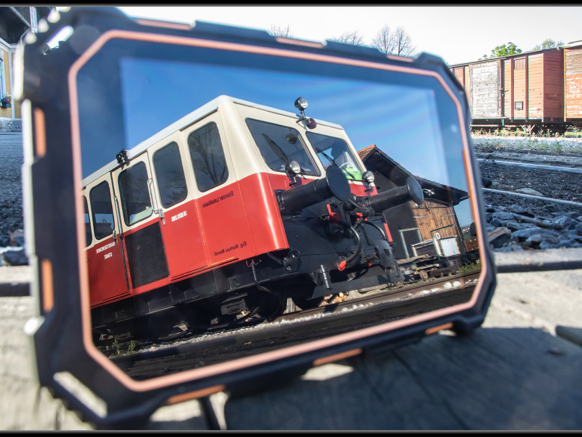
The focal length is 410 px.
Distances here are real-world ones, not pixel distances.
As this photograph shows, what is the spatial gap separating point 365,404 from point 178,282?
360 cm

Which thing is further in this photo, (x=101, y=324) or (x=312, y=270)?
(x=101, y=324)

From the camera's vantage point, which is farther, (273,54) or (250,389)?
(273,54)

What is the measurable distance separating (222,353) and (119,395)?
1855 millimetres

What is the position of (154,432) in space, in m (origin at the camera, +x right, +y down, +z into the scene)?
(-0.44, 0.68, 1.30)

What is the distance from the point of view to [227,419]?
1.46m

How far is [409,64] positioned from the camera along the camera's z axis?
210 centimetres

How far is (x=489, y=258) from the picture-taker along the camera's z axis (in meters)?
2.14

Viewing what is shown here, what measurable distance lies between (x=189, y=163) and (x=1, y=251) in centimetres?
210

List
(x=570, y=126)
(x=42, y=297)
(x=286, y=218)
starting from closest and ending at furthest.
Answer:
(x=42, y=297) < (x=286, y=218) < (x=570, y=126)

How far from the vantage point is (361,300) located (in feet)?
18.5

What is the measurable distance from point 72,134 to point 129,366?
8.23 ft

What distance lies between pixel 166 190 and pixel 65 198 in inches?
150

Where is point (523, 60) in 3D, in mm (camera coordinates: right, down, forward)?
(11604, -7849, 21003)

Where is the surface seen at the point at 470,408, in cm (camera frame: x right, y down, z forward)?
(65, 69, 152)

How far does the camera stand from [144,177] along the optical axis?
206 inches

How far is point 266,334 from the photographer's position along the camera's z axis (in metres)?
3.96

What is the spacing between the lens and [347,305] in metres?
5.50

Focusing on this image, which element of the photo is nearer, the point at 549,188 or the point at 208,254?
the point at 208,254

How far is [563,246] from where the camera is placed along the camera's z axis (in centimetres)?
472

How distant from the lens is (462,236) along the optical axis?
16.9ft

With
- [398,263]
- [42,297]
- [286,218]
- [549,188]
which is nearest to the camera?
[42,297]

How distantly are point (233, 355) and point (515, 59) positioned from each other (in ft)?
78.8
